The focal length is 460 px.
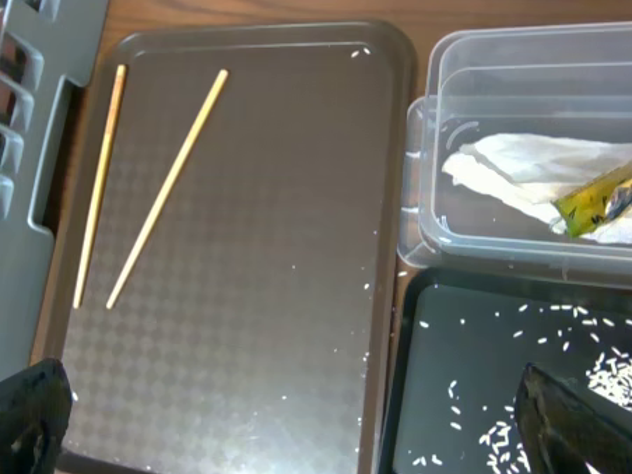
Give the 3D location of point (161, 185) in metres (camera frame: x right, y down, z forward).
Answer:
(-0.143, -0.048, 0.409)

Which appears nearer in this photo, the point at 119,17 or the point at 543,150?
the point at 543,150

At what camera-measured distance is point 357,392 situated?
0.34 m

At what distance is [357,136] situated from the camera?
385 millimetres

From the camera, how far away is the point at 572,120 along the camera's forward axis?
13.59 inches

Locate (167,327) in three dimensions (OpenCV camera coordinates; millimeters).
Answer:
(-128, 78, 383)

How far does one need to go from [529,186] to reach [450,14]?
0.560 ft

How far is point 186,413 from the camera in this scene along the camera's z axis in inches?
14.39

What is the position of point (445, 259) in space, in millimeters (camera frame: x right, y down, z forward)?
(95, 17, 344)

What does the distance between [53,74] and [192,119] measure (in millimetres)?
135

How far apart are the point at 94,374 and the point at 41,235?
0.14 metres

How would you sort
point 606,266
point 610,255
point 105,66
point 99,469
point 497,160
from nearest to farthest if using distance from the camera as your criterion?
point 610,255, point 606,266, point 497,160, point 99,469, point 105,66

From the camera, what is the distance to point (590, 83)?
1.034 feet

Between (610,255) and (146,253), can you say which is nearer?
(610,255)

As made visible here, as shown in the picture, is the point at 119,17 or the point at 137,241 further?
the point at 119,17

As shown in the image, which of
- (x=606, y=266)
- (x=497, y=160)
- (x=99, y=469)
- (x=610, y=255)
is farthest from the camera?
(x=99, y=469)

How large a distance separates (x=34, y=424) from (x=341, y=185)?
316 mm

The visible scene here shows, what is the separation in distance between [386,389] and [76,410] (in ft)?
0.88

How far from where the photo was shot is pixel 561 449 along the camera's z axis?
3.15 inches

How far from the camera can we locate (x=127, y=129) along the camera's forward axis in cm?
42.7

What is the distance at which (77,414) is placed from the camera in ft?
1.25

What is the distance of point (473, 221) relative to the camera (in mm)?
351

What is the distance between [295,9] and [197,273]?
260mm
